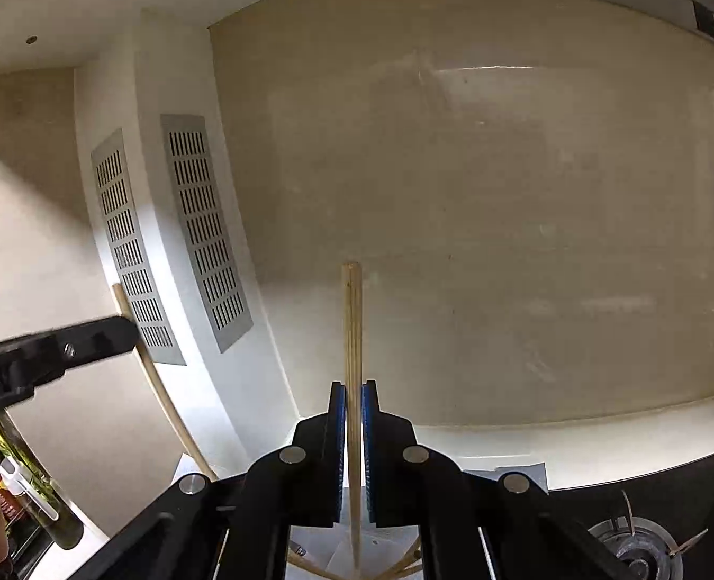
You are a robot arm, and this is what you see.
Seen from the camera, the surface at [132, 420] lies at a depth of 35.3 cm.
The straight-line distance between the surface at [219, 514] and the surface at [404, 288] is 35.2 cm.
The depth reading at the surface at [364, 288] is 41.1 cm.
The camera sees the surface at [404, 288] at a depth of 39.5 cm.
